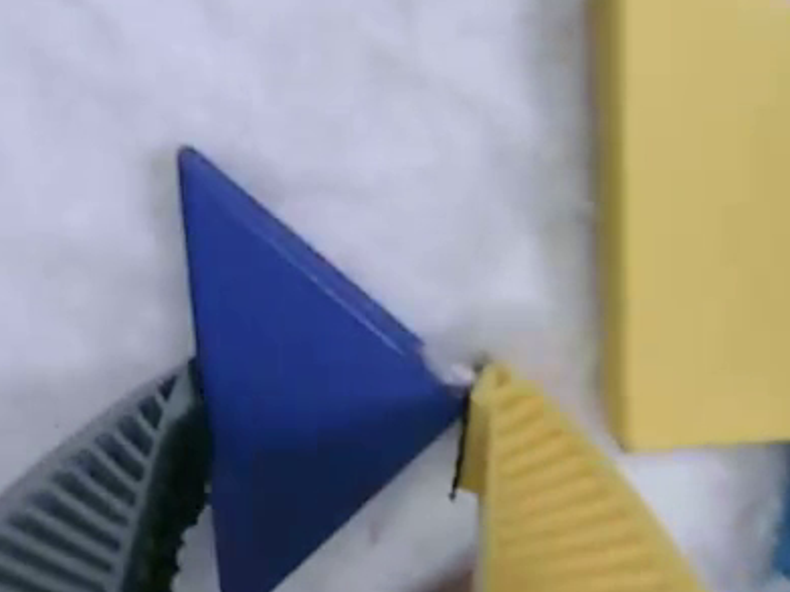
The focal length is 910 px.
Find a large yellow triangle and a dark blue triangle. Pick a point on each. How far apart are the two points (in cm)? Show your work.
Large yellow triangle: at (730, 196), depth ≈ 10.0 cm
Dark blue triangle: at (295, 405), depth ≈ 11.3 cm
Offset across the image ≈ 5.4 cm
Depth offset = 11.3 - 10.0 = 1.3 cm
Distance = √(offset across the image² + depth offset²) = √(5.4² + 1.3²) = 5.6 cm
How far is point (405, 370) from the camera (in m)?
0.11
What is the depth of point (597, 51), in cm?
10.4
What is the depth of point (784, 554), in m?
0.12
